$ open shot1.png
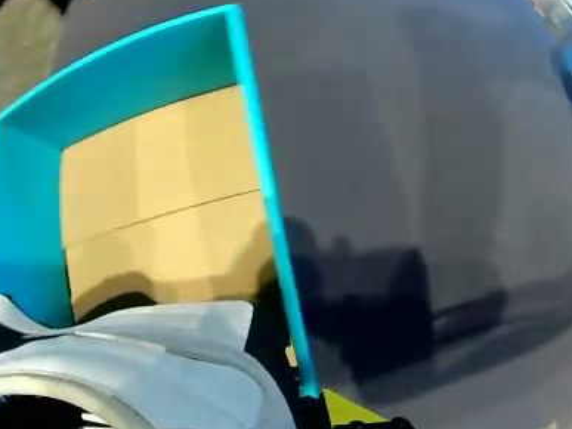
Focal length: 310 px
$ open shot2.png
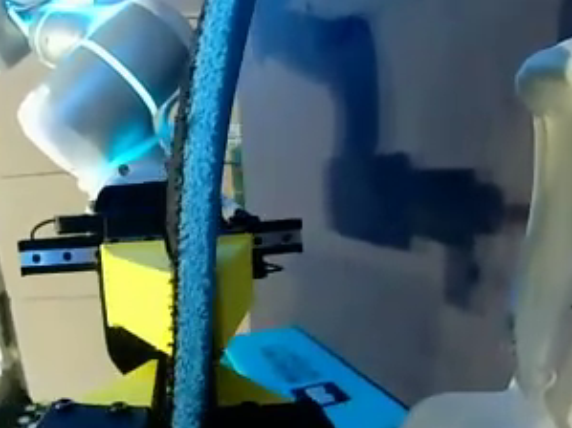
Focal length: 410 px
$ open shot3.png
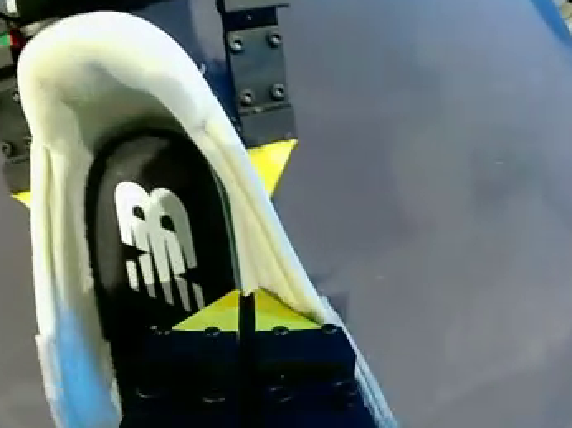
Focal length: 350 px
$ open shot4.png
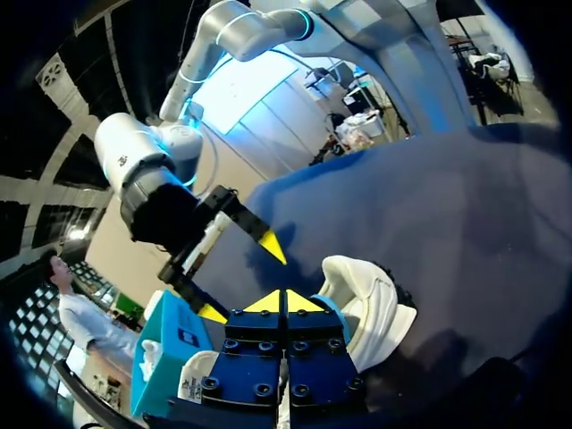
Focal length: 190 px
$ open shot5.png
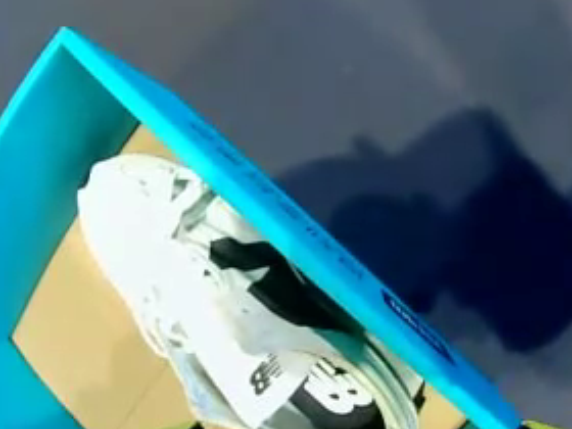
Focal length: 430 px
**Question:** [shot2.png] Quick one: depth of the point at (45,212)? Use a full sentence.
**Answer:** The image puts the point at (45,212) at a depth of 191.3 cm.

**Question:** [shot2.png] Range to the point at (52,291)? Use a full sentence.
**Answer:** The depth of the point at (52,291) is 203.8 cm.

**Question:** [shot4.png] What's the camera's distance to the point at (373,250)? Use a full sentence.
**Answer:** The point at (373,250) sits 26.3 cm from the camera.

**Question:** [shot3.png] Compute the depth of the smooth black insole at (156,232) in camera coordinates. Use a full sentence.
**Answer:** The distance between the lens and the smooth black insole at (156,232) is 13.0 cm.

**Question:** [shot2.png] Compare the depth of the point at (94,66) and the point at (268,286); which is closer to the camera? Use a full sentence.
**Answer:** Weighing the point at (94,66) against the point at (268,286) for camera distance, the nearer is the point at (94,66).

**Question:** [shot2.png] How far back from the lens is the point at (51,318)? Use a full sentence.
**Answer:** From the lens, the point at (51,318) is about 206.9 cm away.

